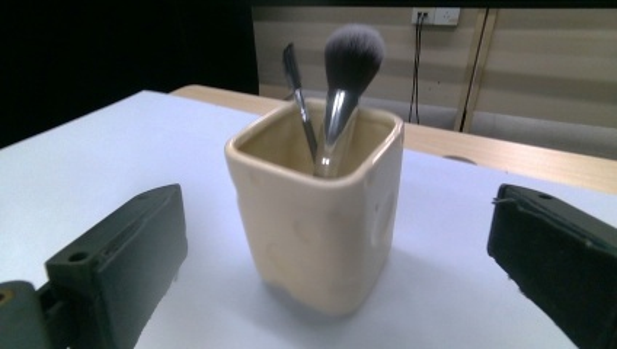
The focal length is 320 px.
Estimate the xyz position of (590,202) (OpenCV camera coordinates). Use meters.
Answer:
(0.239, 0.025, 0.266)

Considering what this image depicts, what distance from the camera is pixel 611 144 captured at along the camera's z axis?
114.5 cm

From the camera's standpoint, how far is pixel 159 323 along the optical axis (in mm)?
206

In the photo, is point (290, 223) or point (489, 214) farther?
point (489, 214)

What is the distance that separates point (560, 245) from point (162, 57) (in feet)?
3.65

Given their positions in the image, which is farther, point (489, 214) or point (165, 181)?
point (165, 181)

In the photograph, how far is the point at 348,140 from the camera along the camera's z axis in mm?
198

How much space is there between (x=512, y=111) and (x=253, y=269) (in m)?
1.37

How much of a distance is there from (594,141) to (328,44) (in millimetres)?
1452

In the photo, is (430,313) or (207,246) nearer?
(430,313)

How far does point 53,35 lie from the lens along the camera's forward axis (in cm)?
73.0

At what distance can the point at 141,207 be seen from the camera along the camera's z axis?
73mm

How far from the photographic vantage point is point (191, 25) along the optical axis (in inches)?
40.96

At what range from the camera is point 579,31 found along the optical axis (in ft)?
3.34

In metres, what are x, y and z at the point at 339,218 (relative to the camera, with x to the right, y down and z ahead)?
(0.015, 0.021, 0.146)

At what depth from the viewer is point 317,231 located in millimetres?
152

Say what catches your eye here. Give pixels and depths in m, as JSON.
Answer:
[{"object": "powder brush", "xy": [347, 80], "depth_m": 0.175}]

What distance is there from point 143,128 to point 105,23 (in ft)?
1.89
